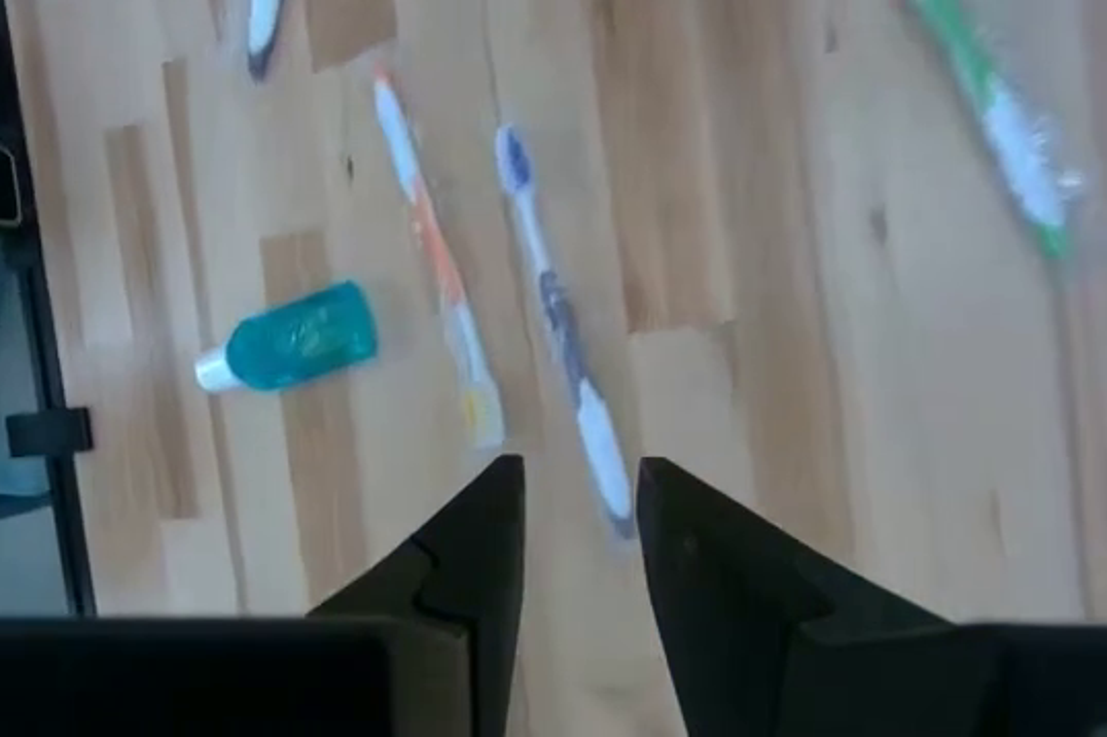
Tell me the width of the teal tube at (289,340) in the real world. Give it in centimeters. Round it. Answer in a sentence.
The teal tube at (289,340) has a width of 4 cm.
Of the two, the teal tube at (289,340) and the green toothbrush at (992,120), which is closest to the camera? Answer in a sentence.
For the teal tube at (289,340) versus the green toothbrush at (992,120), closer to the camera is the green toothbrush.
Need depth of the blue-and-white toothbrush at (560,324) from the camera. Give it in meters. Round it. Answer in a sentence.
Relative to the camera, the blue-and-white toothbrush at (560,324) sits at a depth of 0.30 m.
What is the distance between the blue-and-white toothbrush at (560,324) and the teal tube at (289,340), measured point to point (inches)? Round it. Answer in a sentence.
The vector from the blue-and-white toothbrush at (560,324) to the teal tube at (289,340) has a length of 5 in.
